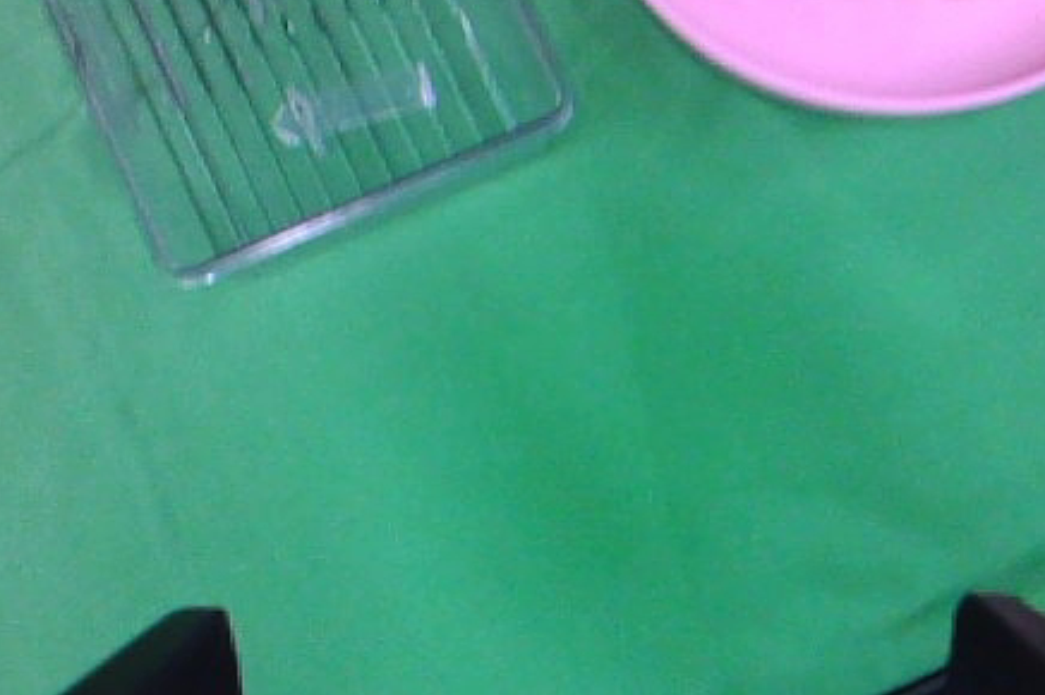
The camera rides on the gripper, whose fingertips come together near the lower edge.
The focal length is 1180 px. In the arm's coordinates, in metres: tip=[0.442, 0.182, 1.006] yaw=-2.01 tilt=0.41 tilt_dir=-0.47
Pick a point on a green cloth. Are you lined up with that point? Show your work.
Green cloth: pixel (576, 480)
Spot straight below the gripper: (557, 511)
Gap right in the image ≈ 0.006 m
Gap up in the image ≈ 0.011 m
Image right, in the arm's axes = (cos(yaw), sin(yaw)) = (cos(-2.01), sin(-2.01)) = (-0.425, -0.905)
Image up, in the arm's axes = (-sin(yaw), cos(yaw)) = (0.905, -0.425)
Move = gap right * image right + gap up * image up = 0.006 * (-0.425, -0.905) + 0.011 * (0.905, -0.425) = (0.007, -0.010) m
Goal = tip + move = (0.442, 0.182) + (0.007, -0.010) = (0.449, 0.172) m
Distance to move = sqrt(0.007^2 + (-0.010)^2) = 0.012 m
Lined up (within 0.02 m)? 0.012 < 0.02, so yes
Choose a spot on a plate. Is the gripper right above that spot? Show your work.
Plate: pixel (916, 44)
Spot straight below the gripper: (557, 511)
Gap right in the image ≈ 0.118 m
Gap up in the image ≈ 0.159 m
Image right, in the arm's axes = (cos(yaw), sin(yaw)) = (cos(-2.01), sin(-2.01)) = (-0.425, -0.905)
Image up, in the arm's axes = (-sin(yaw), cos(yaw)) = (0.905, -0.425)
Move = gap right * image right + gap up * image up = 0.118 * (-0.425, -0.905) + 0.159 * (0.905, -0.425) = (0.094, -0.174) m
Goal = tip + move = (0.442, 0.182) + (0.094, -0.174) = (0.536, 0.008) m
Distance to move = sqrt(0.094^2 + (-0.174)^2) = 0.198 m
Lined up (within 0.02 m)? 0.198 >= 0.02, so no
